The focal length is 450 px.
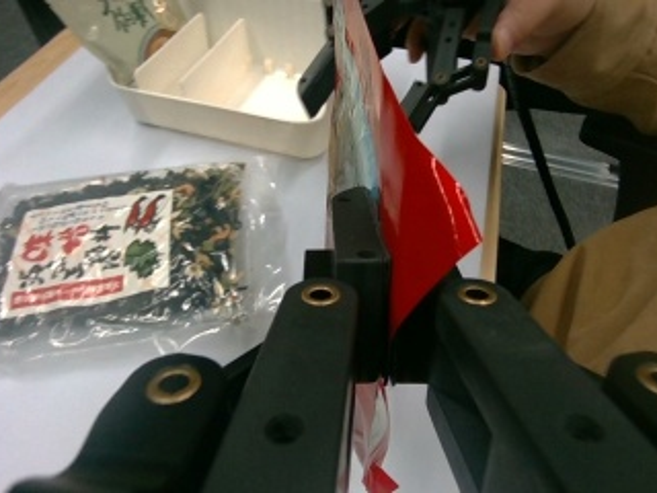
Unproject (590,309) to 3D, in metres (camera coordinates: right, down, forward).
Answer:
(0.191, 0.046, 0.318)

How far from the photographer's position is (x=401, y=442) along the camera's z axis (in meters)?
0.28

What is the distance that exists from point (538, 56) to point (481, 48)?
11.8 cm

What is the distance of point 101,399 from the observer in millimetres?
299

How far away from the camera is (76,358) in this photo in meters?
0.31

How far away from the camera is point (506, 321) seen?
7.0 centimetres

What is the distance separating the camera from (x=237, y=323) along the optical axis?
0.32 m

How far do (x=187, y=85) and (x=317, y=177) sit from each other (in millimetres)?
148

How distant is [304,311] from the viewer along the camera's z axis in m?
0.07

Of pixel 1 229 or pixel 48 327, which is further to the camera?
pixel 1 229

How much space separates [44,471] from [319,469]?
306 mm

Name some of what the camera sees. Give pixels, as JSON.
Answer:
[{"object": "red film", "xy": [419, 206]}]

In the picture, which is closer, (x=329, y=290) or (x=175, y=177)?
(x=329, y=290)

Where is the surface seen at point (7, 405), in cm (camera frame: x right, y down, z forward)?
(-21.2, 10.5, 29.7)

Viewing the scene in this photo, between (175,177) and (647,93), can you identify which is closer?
(647,93)

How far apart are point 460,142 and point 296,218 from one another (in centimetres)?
19.2

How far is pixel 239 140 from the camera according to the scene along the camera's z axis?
43.4 cm

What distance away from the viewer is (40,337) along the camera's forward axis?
1.014ft
